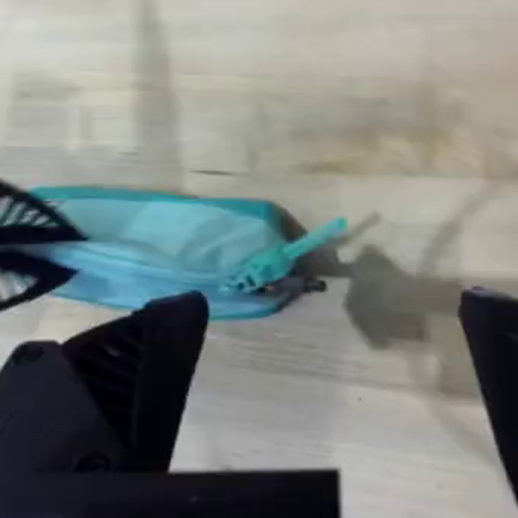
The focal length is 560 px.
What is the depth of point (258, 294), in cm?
32.7
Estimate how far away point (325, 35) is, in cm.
35.6
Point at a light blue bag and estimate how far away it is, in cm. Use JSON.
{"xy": [172, 244], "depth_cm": 32.4}
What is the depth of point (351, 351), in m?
0.367
